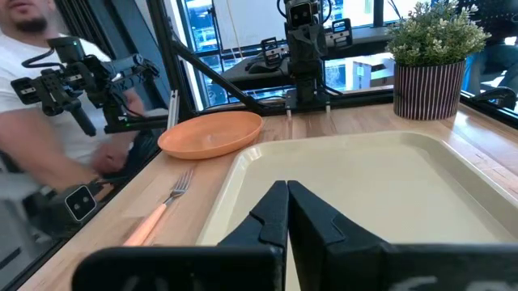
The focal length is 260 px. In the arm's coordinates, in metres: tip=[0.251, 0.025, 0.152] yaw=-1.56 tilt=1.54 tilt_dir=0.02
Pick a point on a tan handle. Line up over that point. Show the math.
Tan handle: at (137, 238)
Spot straight below the gripper: below the image
Offset right in the image: about -0.201 m
Offset up in the image: about 0.177 m
Image right, in the arm's axes = (cos(yaw), sin(yaw)) = (cos(-1.56), sin(-1.56)) = (0.011, -1.000)
Image up, in the arm's axes = (-sin(yaw), cos(yaw)) = (1.000, 0.011)
Move = offset right * image right + offset up * image up = -0.201 * (0.011, -1.000) + 0.177 * (1.000, 0.011) = (0.175, 0.203) m
New position = tip + move = (0.251, 0.025) + (0.175, 0.203) = (0.426, 0.228) m
Length of the move = sqrt(0.175^2 + 0.203^2) = 0.268 m
Lined up before moving (within 0.02 m)? 0.268 >= 0.02, so no
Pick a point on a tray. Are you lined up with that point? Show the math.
Tray: at (392, 177)
Spot straight below the gripper: below the image
Offset right in the image: about 0.161 m
Offset up in the image: about 0.249 m
Image right, in the arm's axes = (cos(yaw), sin(yaw)) = (cos(-1.56), sin(-1.56)) = (0.011, -1.000)
Image up, in the arm's axes = (-sin(yaw), cos(yaw)) = (1.000, 0.011)
Move = offset right * image right + offset up * image up = 0.161 * (0.011, -1.000) + 0.249 * (1.000, 0.011) = (0.251, -0.158) m
New position = tip + move = (0.251, 0.025) + (0.251, -0.158) = (0.502, -0.133) m
Length of the move = sqrt(0.251^2 + (-0.158)^2) = 0.297 m
Lined up (within 0.02 m)? 0.297 >= 0.02, so no
